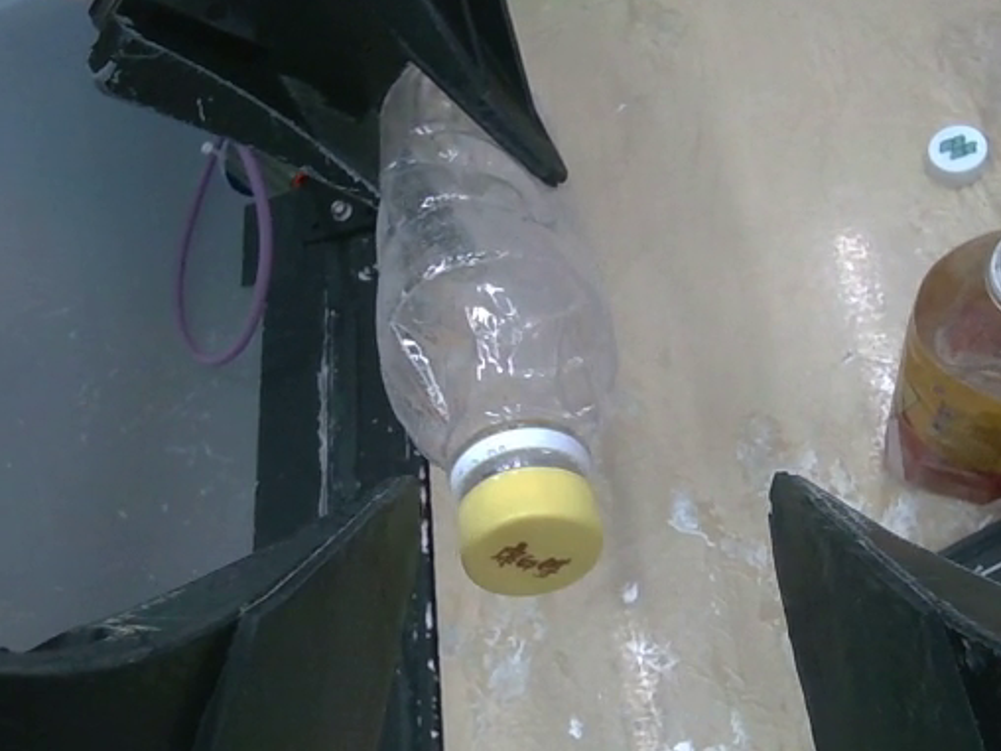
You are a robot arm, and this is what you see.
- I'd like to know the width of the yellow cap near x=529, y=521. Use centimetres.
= 2.8
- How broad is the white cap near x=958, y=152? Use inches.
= 1.2
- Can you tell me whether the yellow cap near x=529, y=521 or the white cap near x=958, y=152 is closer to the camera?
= yellow cap
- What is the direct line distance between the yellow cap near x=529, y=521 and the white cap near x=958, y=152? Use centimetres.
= 35.4
